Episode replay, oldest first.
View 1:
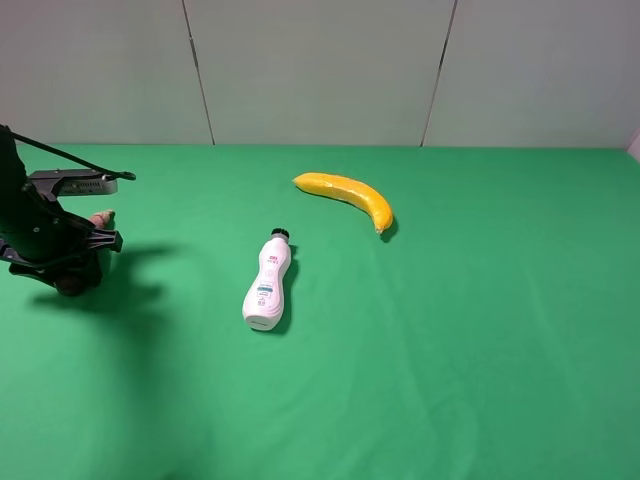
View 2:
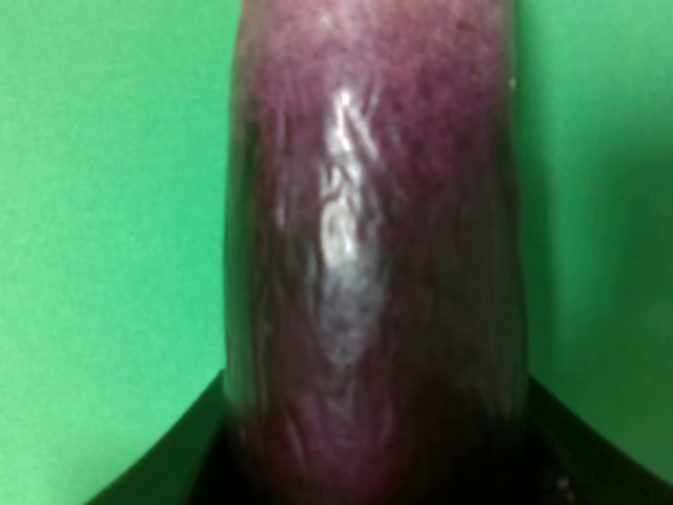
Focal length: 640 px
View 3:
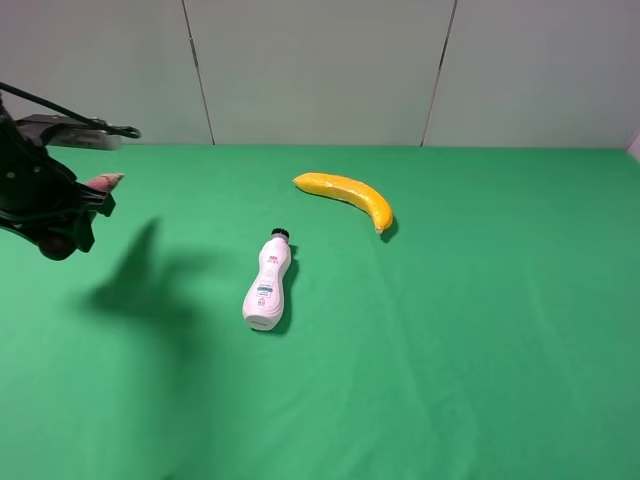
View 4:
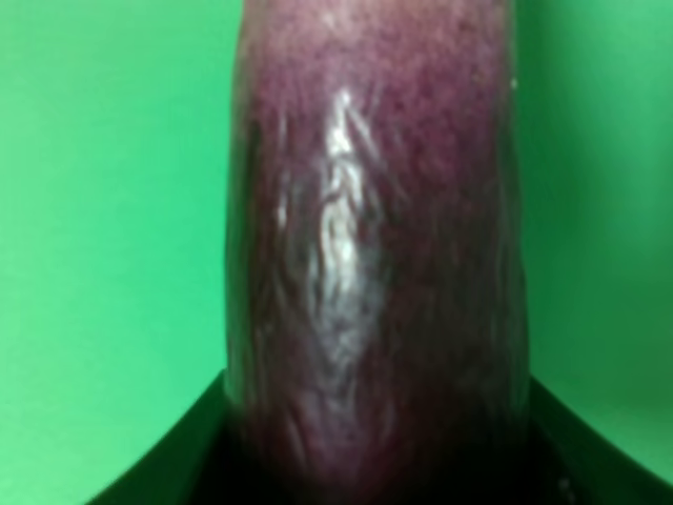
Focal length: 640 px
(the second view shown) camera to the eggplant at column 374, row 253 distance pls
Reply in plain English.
7.9 cm or so.

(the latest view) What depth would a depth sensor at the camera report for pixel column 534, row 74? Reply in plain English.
I'd estimate 17.7 cm.

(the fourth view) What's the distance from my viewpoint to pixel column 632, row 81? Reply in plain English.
It's roughly 17.7 cm from the lens.

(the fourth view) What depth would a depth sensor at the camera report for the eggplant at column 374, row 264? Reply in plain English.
It's 8.1 cm away.

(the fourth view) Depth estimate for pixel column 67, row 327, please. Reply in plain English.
Looks like 20.6 cm.

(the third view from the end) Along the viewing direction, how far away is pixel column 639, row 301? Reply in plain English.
Pixel column 639, row 301 sits about 12.1 cm away.

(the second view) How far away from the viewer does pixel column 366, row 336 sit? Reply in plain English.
It's 7.9 cm away.

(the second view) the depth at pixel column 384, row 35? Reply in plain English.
Roughly 7.9 cm.

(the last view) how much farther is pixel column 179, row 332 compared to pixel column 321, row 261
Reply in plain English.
12.2 cm, approximately.

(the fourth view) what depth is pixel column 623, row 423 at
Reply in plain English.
Somewhere near 20.6 cm.

